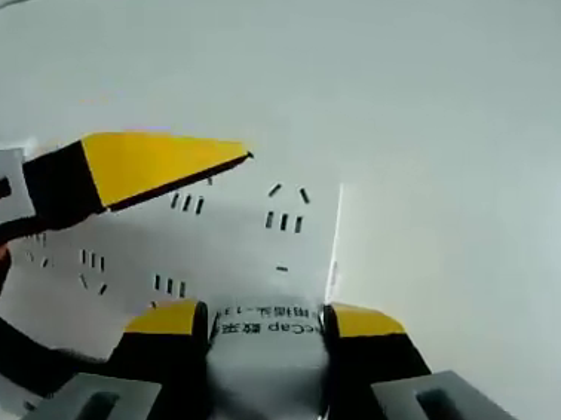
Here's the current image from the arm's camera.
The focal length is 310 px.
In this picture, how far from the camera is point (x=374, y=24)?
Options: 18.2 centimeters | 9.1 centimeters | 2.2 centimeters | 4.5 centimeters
18.2 centimeters
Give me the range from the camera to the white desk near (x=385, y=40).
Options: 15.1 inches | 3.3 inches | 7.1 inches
7.1 inches
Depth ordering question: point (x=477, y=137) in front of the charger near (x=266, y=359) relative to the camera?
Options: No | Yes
No
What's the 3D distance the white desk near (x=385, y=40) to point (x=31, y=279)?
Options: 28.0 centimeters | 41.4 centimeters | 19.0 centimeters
28.0 centimeters
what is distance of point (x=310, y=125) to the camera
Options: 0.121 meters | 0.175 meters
0.175 meters
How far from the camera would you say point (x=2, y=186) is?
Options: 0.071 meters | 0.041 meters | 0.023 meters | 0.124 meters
0.071 meters
